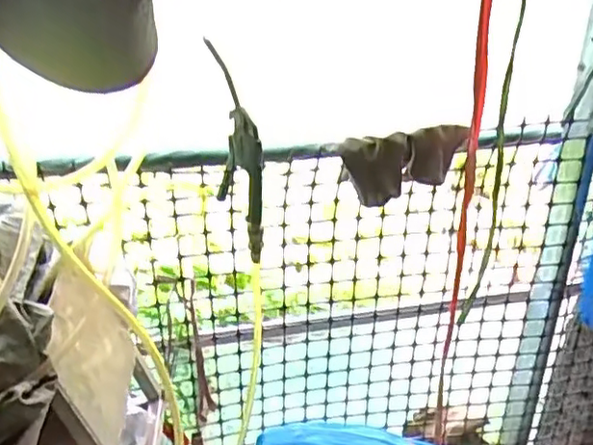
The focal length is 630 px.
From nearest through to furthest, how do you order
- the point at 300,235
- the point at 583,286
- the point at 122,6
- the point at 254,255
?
the point at 122,6
the point at 254,255
the point at 300,235
the point at 583,286

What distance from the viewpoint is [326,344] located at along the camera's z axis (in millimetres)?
1038

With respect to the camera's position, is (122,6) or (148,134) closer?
(122,6)

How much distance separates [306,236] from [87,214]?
0.30 metres

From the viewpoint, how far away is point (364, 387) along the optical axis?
108.8 cm

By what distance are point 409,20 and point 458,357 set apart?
666 millimetres

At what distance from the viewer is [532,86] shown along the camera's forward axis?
1.01 m

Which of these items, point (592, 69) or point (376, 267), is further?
point (376, 267)

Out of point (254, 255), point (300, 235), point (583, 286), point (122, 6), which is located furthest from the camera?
point (583, 286)

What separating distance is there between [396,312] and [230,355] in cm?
27.6

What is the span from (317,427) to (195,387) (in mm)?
210

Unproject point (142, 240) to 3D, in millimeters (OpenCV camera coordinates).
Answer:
(-212, 25, 884)

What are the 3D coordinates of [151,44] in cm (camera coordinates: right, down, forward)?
(-11.6, -14.3, 51.2)

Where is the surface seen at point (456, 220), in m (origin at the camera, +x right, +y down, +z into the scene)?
(0.239, -0.004, 0.937)

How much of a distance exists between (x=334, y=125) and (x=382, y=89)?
0.425 feet

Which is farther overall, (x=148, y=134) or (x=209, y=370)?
(x=209, y=370)

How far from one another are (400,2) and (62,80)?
28.5 cm

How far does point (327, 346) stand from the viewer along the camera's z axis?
1041mm

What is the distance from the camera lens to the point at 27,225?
587mm

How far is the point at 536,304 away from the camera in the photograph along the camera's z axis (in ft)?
3.42

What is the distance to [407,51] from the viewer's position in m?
0.69

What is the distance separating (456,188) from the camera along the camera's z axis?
893mm

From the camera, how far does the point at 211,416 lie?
1053 millimetres
